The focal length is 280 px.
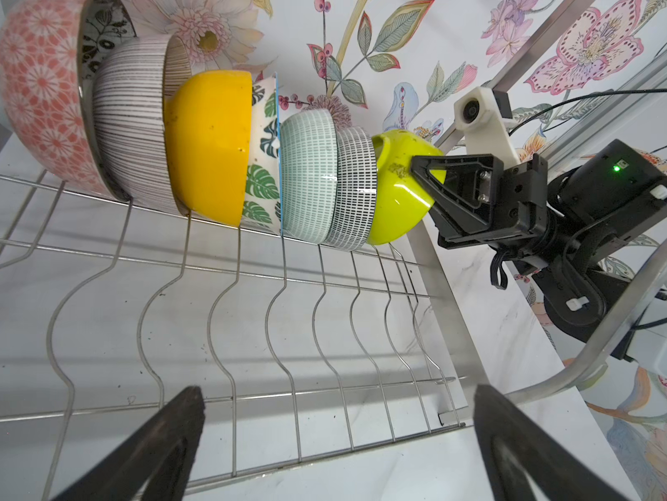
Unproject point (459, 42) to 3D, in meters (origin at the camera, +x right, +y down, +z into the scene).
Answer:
(0.177, -0.272, 0.383)

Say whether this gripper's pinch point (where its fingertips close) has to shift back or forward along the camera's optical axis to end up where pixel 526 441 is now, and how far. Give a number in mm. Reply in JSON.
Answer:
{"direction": "back", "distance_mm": 25}

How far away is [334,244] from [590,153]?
596mm

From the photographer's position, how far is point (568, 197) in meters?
0.242

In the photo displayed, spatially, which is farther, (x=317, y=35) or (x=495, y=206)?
(x=317, y=35)

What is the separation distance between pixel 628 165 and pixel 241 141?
0.288m

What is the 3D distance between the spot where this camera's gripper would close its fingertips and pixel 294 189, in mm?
148

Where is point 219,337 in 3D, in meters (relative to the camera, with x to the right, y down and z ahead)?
(-0.088, 0.063, 0.221)

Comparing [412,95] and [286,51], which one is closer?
[286,51]

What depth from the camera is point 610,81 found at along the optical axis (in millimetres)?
468

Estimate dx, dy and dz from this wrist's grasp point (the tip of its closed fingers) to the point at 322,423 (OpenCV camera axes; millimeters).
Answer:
(-11, 81, 131)

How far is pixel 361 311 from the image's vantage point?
30.1 centimetres

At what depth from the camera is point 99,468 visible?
0.064 metres

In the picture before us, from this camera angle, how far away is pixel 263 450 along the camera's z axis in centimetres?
19.9

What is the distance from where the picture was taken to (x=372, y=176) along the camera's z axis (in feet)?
0.726

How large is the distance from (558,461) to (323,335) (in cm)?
21.3

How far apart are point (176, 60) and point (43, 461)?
0.759 ft

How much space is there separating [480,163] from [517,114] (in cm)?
37.6

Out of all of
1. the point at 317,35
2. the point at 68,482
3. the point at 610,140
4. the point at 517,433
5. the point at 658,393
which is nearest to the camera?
the point at 517,433

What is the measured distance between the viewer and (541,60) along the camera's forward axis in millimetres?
424

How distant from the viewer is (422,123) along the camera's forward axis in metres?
0.478

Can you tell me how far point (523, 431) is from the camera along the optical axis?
0.073 metres

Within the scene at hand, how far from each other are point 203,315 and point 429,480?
0.771 feet

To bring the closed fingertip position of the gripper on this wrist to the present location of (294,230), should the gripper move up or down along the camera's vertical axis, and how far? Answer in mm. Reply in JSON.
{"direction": "up", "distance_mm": 64}

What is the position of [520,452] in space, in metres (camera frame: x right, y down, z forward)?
(0.049, 0.049, 0.073)

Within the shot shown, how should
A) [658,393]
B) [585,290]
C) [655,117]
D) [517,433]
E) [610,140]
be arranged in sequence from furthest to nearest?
[610,140], [655,117], [658,393], [585,290], [517,433]
